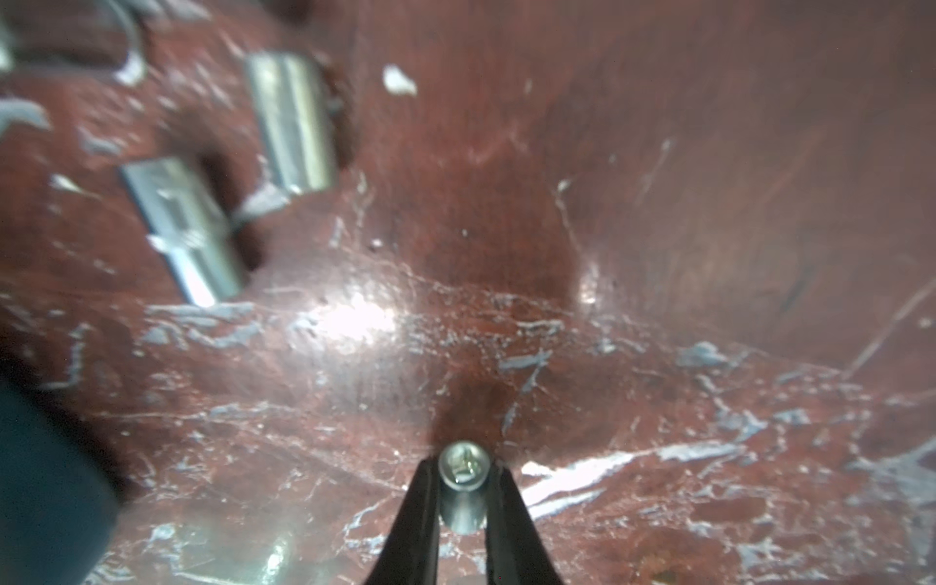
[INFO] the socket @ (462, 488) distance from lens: 89 millimetres.
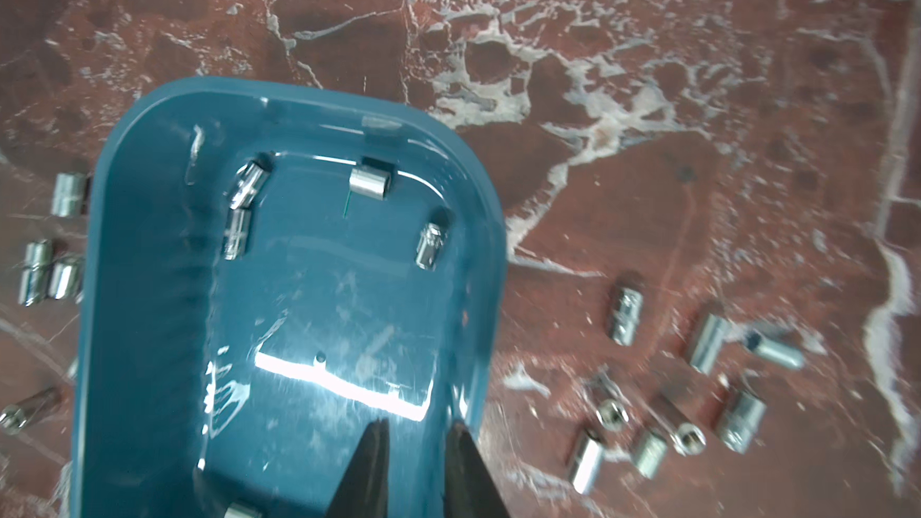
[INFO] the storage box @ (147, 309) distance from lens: 169 millimetres.
